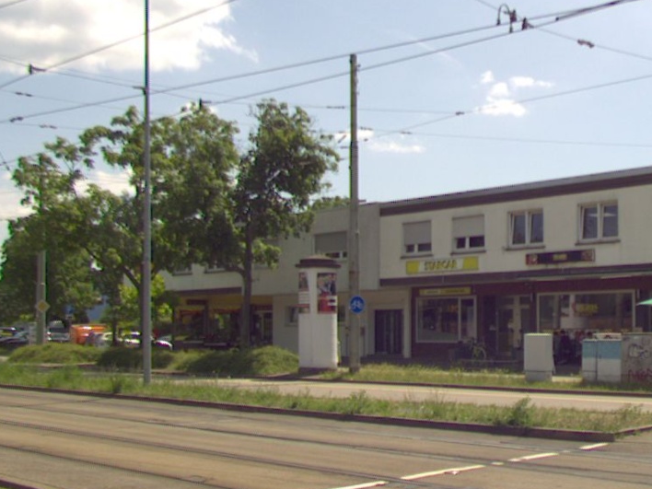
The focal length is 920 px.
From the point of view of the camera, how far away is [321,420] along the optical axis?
15987 millimetres

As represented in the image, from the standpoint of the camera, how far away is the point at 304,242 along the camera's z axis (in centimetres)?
4433

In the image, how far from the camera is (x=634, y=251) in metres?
30.8

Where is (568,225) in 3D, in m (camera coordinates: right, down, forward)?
(8.93, -0.71, 33.04)

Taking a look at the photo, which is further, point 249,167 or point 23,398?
point 249,167

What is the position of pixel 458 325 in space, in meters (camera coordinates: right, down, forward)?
(5.78, 3.42, 39.39)

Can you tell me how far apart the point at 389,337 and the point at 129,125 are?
49.6 ft

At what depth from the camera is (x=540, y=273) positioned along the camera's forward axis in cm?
3363

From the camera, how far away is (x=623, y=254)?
31158 millimetres

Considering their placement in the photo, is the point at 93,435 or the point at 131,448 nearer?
the point at 131,448

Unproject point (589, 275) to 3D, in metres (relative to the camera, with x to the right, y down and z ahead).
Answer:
(9.47, 1.06, 32.00)

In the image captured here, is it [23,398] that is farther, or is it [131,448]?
[23,398]

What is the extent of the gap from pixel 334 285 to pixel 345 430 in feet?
62.9

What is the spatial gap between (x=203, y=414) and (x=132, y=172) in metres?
21.8

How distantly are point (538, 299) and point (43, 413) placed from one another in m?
22.6

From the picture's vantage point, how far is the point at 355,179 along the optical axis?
105 ft

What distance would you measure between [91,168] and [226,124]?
8610 millimetres

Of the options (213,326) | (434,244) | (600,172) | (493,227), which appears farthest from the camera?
(213,326)

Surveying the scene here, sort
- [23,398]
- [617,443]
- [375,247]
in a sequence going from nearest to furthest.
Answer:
1. [617,443]
2. [23,398]
3. [375,247]

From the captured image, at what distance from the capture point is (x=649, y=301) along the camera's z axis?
32.8 m

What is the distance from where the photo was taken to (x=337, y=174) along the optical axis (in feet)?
123

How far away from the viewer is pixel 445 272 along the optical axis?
37502mm

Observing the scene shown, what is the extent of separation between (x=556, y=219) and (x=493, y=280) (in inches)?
148
